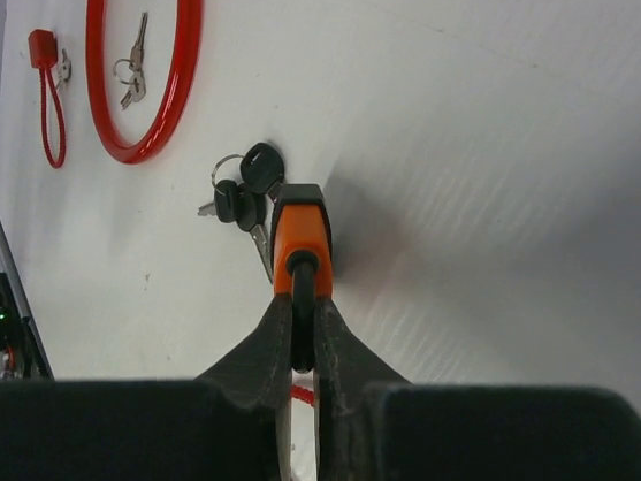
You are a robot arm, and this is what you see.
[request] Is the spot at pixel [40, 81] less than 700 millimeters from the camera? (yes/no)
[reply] Yes.
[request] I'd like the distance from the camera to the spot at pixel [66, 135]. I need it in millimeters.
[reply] 451 millimeters.
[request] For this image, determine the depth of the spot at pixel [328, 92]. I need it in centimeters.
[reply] 19.2 centimeters.
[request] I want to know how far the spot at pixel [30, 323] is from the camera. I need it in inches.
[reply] 23.2 inches.
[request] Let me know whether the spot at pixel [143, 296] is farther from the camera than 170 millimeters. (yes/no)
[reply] Yes.
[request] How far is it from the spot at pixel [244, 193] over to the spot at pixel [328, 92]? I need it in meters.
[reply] 0.067 meters.
